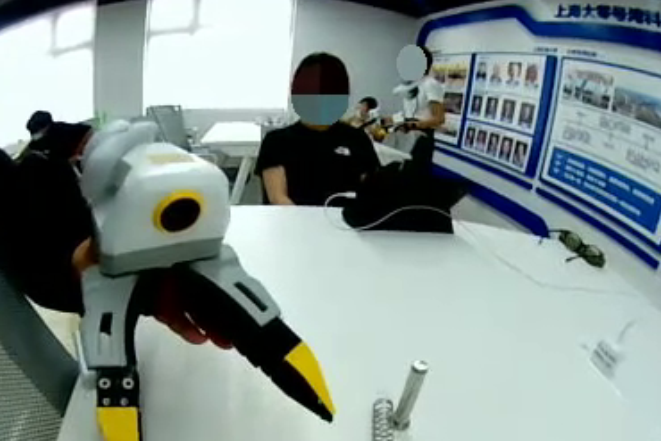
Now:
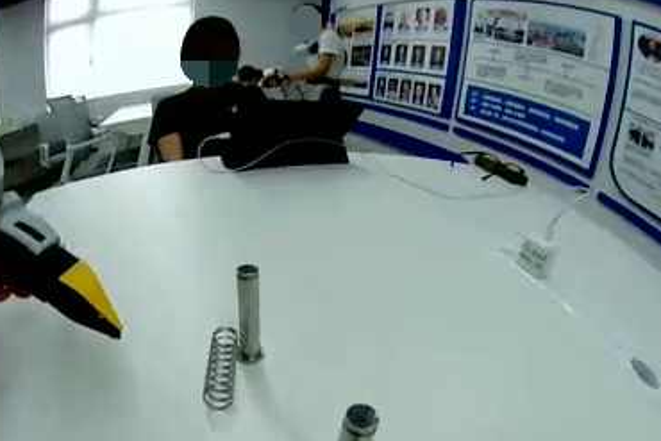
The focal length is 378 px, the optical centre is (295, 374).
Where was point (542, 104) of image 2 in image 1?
[622, 174]
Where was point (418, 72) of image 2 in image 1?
[507, 127]
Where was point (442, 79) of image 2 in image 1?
[529, 137]
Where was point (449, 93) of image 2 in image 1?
[535, 153]
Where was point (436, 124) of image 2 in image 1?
[520, 182]
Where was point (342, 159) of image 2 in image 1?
[448, 229]
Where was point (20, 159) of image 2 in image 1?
hidden
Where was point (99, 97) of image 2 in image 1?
[195, 108]
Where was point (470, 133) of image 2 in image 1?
[552, 195]
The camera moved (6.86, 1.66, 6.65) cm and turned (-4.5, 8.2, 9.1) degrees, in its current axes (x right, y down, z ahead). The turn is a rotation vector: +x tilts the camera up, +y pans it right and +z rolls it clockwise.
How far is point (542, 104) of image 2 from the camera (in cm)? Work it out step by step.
In image 1: (622, 174)
Lens distortion: too large to triangulate
Estimated depth ~ 141.5 cm
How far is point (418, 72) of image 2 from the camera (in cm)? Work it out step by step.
In image 1: (507, 127)
Lens distortion: too large to triangulate
Estimated depth ~ 219.9 cm
